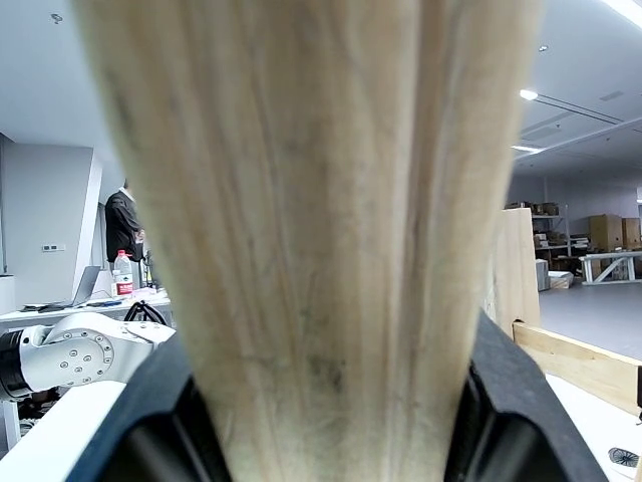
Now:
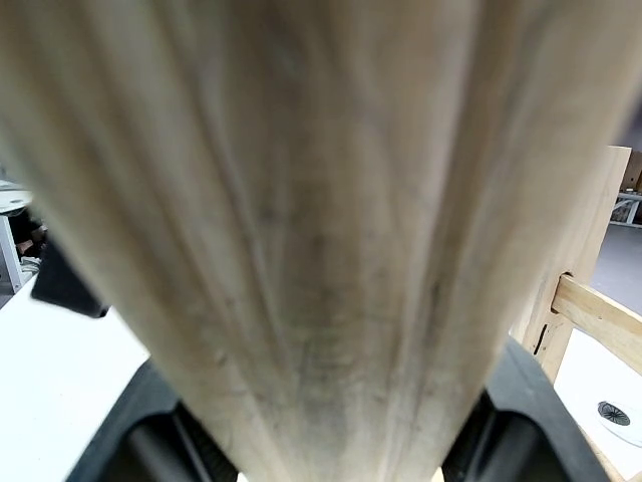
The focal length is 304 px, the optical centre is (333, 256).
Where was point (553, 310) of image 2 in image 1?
hidden
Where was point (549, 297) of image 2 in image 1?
hidden
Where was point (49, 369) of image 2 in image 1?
out of view
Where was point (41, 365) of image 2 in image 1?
out of view
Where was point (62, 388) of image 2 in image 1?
out of view
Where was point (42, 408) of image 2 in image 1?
out of view
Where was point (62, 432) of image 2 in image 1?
out of view
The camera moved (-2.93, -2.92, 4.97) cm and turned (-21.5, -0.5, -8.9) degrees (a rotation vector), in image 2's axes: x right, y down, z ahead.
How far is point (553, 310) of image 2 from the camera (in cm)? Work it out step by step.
In image 1: hidden, so can't triangulate
Depth ≈ 24.2 cm
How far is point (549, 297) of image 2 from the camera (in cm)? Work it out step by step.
In image 1: hidden, so can't triangulate
Depth ≈ 23.6 cm
